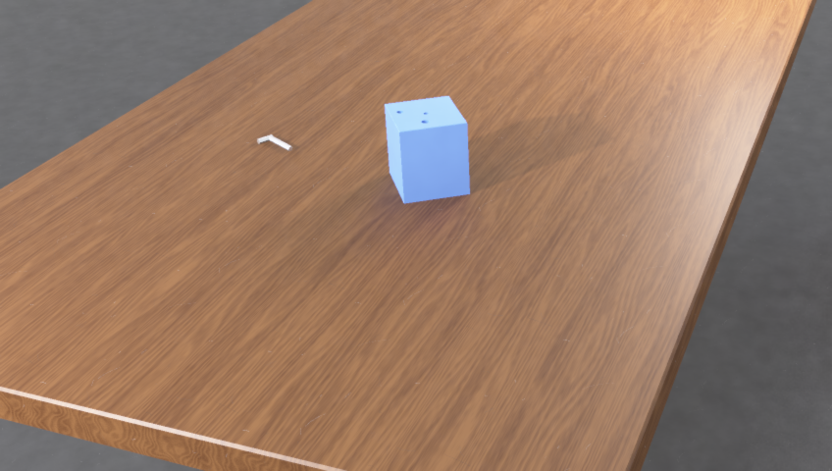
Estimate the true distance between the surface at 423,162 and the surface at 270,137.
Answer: 9 inches
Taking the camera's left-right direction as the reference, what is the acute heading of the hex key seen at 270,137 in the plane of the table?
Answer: 52°
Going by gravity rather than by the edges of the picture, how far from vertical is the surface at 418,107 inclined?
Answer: 90°
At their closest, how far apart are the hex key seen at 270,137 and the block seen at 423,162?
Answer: 5 inches
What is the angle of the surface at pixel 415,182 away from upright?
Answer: 0°
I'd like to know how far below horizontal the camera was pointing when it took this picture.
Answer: 28°
